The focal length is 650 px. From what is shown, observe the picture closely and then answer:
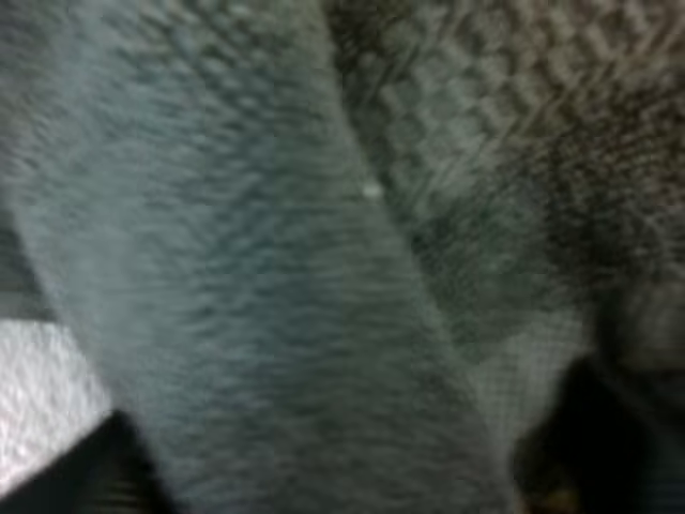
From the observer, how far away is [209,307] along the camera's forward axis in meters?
0.104

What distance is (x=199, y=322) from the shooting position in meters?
0.105

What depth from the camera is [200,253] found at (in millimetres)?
104

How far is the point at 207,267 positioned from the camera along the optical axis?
0.341 feet

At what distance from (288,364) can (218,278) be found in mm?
18

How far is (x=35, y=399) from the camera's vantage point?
0.524ft

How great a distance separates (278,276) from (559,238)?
6.2cm

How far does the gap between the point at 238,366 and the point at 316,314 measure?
1.5 cm

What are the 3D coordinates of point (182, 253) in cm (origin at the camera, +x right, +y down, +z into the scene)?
(-2.7, -0.2, 10.4)

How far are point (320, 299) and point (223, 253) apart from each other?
1.7 centimetres

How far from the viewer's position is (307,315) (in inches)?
4.05

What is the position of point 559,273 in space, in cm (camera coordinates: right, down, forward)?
(4.3, 0.1, 13.4)

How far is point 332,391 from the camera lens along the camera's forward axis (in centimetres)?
10.3

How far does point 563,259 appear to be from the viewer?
0.134m

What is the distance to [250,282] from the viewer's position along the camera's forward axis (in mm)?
103

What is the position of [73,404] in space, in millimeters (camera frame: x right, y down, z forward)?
(-67, 33, 159)
